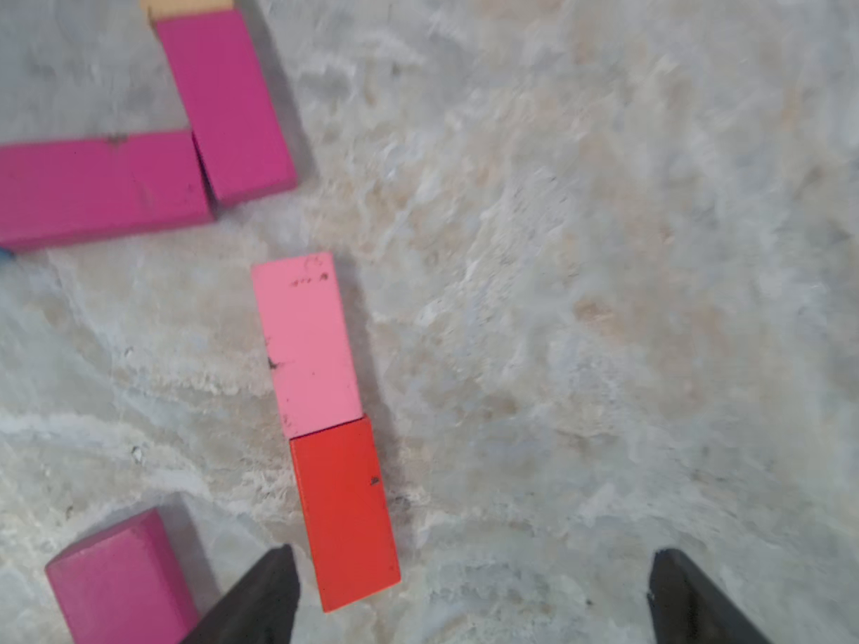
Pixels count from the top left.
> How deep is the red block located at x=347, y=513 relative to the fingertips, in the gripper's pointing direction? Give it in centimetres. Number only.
6.6
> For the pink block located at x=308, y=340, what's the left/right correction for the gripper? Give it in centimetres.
6.7 left
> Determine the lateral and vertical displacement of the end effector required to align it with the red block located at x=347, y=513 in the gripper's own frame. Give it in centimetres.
5.3 left, then 5.9 down
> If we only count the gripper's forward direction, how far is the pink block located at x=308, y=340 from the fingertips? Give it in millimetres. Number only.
93
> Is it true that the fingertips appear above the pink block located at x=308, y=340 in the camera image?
no
